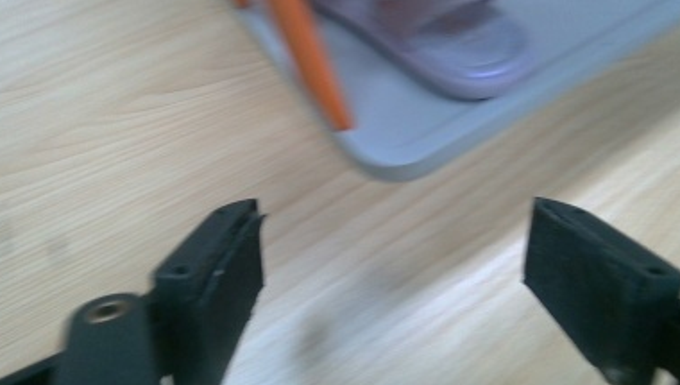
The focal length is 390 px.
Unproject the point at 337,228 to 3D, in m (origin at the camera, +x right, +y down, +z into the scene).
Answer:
(-0.001, 0.014, 0.155)

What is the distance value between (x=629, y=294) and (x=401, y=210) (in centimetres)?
9.7

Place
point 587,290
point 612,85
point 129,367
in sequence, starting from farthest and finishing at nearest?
point 612,85, point 587,290, point 129,367

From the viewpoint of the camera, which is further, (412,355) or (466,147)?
(466,147)

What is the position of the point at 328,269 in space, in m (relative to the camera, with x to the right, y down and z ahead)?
(-0.004, 0.029, 0.147)

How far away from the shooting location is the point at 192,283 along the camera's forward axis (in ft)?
0.218

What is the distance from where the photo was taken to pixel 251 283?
0.295ft

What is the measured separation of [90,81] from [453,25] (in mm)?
192

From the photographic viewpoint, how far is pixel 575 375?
0.121 m

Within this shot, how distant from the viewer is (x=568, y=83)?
179 millimetres

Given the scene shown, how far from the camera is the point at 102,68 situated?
0.220 m

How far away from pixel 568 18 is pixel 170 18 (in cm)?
22.4

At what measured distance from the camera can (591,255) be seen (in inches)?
2.87

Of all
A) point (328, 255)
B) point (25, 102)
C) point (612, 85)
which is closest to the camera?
point (328, 255)

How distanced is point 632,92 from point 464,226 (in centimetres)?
11.1

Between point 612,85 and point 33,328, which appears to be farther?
point 612,85

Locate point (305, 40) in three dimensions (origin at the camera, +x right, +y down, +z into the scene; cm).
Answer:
(-1.3, -5.8, 14.9)

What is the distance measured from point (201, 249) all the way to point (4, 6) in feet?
0.980

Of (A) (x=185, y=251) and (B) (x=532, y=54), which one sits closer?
(A) (x=185, y=251)

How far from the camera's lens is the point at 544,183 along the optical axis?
157 millimetres

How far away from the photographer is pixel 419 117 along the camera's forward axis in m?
0.170

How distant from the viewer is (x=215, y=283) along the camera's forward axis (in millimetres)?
72

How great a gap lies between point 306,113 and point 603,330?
5.91 inches
